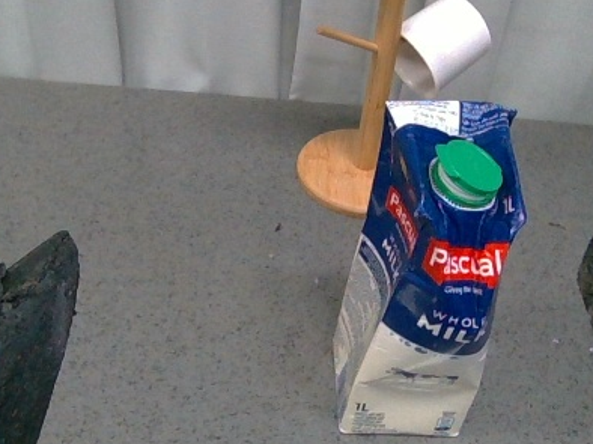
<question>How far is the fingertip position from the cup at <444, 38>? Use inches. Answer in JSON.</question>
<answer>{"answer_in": 17.3}</answer>
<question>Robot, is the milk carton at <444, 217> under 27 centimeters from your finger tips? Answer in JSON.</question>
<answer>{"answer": true}</answer>
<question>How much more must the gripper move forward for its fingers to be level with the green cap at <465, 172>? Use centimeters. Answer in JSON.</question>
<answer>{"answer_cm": 14.8}</answer>
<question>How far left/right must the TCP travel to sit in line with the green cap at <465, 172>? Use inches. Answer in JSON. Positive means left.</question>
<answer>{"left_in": -3.1}</answer>
